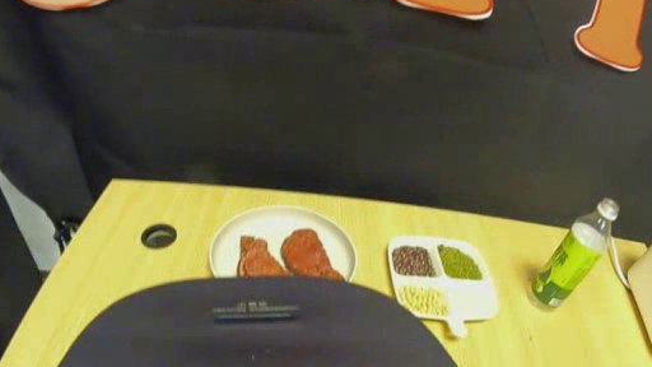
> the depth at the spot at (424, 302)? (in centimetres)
50.2 cm
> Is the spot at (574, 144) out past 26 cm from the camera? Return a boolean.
true
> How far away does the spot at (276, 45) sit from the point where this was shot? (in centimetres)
57.3 cm
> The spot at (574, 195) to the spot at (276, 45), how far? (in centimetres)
60.1 cm
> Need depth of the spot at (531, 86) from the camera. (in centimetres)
56.4 cm
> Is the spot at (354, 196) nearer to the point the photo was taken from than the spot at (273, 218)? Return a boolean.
false
